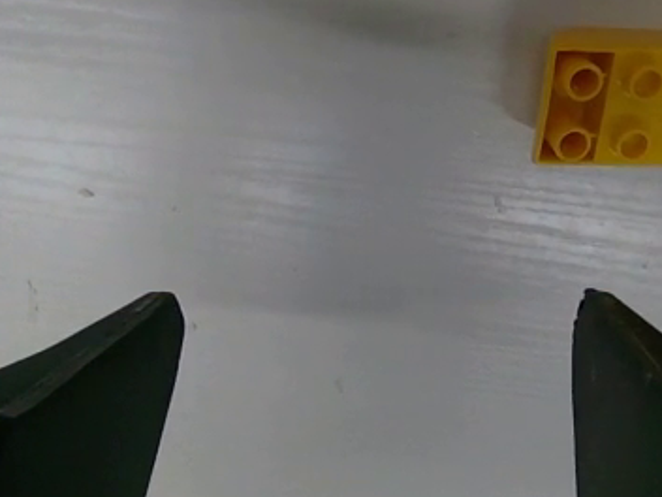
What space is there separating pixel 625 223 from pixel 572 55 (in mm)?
65

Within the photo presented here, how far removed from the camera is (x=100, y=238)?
217 mm

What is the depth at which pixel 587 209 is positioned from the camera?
8.49 inches

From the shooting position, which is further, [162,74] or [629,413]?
[162,74]

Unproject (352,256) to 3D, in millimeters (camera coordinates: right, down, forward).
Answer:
(7, 2, 222)

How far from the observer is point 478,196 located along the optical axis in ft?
0.698

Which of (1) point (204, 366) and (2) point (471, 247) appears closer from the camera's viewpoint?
(2) point (471, 247)

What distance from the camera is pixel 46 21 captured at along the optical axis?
0.186 meters

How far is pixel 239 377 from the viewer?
24.4cm

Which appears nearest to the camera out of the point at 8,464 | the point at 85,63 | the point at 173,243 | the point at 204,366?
the point at 8,464

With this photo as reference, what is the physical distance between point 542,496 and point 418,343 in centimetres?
9.1

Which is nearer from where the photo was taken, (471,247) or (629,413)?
(629,413)

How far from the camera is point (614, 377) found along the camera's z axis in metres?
0.113

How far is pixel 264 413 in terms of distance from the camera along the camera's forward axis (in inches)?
9.93

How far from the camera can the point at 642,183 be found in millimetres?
212

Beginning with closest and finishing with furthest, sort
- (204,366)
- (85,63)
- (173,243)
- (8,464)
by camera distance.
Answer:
(8,464) < (85,63) < (173,243) < (204,366)

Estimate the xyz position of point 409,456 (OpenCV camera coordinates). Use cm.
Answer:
(2.8, 7.4, 26.5)

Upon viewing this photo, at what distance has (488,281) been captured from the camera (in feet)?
0.748

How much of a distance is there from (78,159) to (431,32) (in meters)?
0.101

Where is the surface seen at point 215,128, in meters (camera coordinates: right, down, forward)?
(-0.031, -0.032, 0.201)

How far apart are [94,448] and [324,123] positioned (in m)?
0.115

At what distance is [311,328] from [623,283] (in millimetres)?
100

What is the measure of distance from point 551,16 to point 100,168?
128mm
